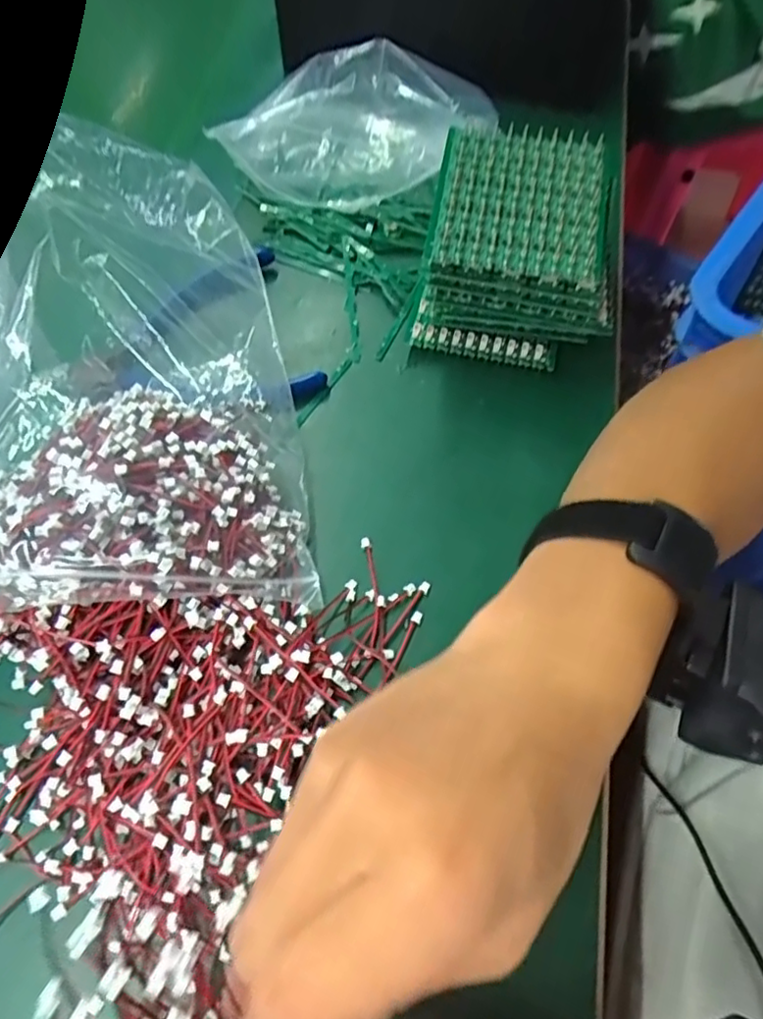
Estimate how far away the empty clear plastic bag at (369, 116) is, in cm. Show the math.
Edge pixels: (261, 192), (442, 69)
True size: about 13.4 cm
Apparent size = sqrt((442 - 261)^2 + (192 - 69)^2) = 219 px
Focal length: about 620 px
Depth = focal length * true size / apparent size = 620 * 13.4 / 219 = 37.9 cm
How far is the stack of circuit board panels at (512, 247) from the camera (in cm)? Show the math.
Edge pixels: (512, 125), (512, 365)
True size: about 12.8 cm
Apparent size = 365 - 125 = 240 px
Depth = focal length * true size / apparent size = 620 * 12.8 / 240 = 33.1 cm
